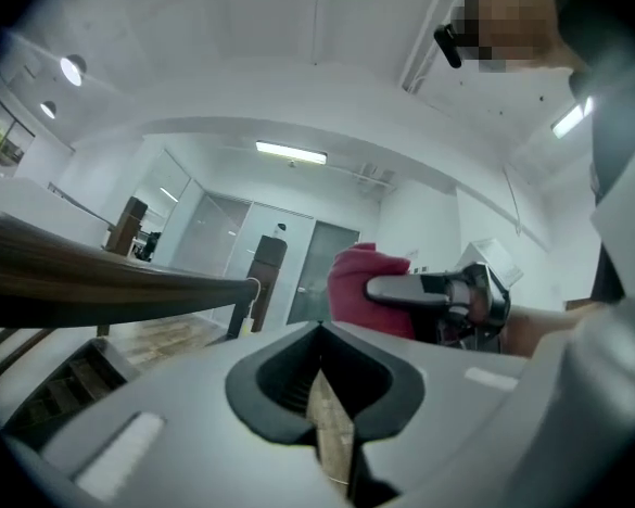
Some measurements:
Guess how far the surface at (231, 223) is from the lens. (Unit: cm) ~264 cm
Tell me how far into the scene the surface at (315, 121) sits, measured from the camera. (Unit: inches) ~37 in
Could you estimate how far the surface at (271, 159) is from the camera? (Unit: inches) ~112 in
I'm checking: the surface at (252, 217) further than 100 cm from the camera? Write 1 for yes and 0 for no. 1
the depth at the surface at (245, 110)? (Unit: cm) ~94 cm
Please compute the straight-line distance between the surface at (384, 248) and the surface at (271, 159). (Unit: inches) ~104 in
